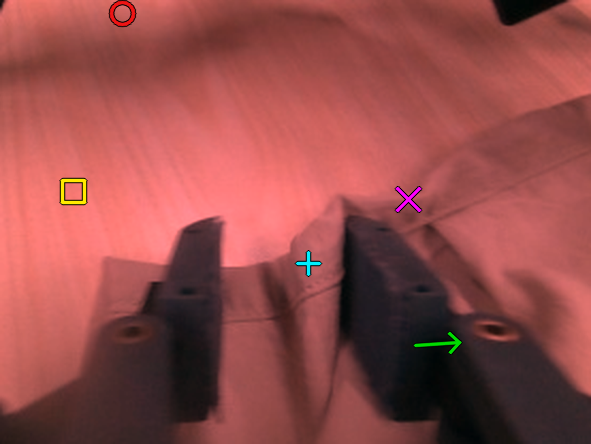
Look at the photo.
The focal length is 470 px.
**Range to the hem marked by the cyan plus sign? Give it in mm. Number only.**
95

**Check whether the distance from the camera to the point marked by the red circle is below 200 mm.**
Yes

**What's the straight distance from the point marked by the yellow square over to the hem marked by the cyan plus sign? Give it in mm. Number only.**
76

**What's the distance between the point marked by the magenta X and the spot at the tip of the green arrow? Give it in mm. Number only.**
45

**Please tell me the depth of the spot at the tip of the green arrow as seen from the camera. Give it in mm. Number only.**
70

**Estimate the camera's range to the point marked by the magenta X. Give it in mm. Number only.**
109

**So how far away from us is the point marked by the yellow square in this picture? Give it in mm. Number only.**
128

